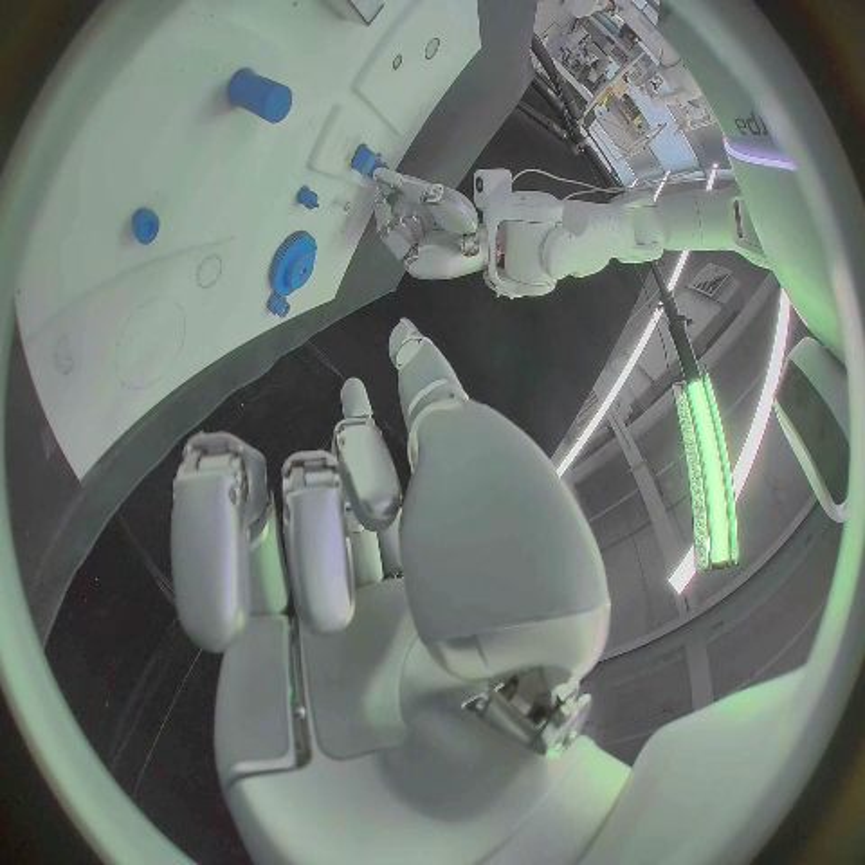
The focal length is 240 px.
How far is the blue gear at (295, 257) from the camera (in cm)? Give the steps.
Physical size ≈ 5.5 cm
Endpoints: (279, 292), (307, 235)
Size in pixels = √((307 − 279)² + (292 − 235)²) = 64 px
Depth = focal length × physical size ÷ size in pixels = 240 × 5.5 ÷ 64 = 20.6 cm
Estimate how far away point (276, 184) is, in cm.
13.3
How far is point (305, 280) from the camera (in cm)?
23.4
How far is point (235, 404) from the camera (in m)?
0.58
